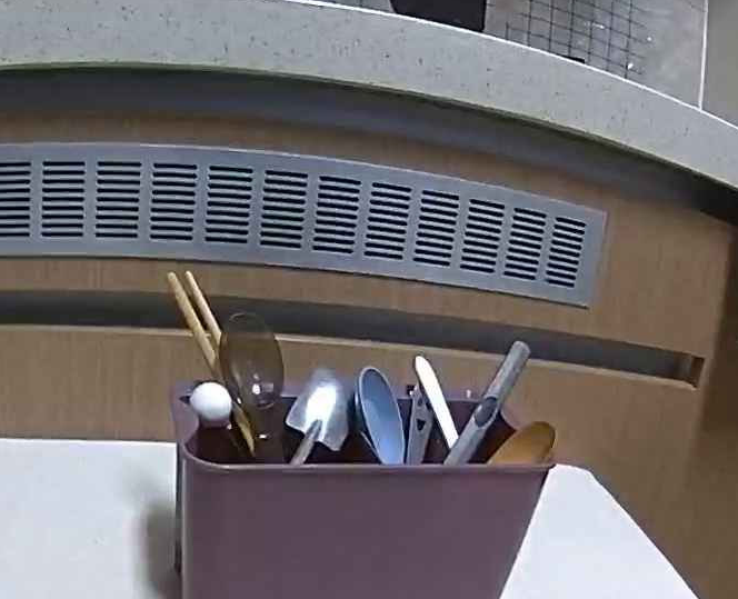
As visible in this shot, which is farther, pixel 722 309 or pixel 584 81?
pixel 722 309

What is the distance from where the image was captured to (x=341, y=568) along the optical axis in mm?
302

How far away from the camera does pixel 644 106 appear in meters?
0.492

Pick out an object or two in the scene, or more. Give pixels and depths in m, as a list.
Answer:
- wooden spoon bowl (525,442): 0.350 m
- shiny metal spoon (322,407): 0.349 m
- mauve rectangular plastic utensil caddy (361,546): 0.301 m
- white flat-handled utensil (434,396): 0.373 m
- pale blue plastic spoon (380,409): 0.354 m
- small white ball-topped stick (211,401): 0.318 m

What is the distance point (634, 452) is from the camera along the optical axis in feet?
1.964

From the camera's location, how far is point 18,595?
0.966 feet

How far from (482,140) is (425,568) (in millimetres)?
309

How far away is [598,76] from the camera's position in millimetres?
477

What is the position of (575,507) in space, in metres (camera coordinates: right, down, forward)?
(0.167, 0.151, 0.505)

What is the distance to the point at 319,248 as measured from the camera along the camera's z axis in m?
0.480

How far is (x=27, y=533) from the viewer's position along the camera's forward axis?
34.5 cm

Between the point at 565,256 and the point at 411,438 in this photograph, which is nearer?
the point at 411,438

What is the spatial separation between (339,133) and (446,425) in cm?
21.4

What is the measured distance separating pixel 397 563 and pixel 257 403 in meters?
0.106

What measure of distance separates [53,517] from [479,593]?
25.7 cm

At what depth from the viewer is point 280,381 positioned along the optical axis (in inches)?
13.76

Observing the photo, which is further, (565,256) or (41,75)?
(565,256)

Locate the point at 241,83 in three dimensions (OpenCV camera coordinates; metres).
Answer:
(-0.077, -0.147, 0.440)
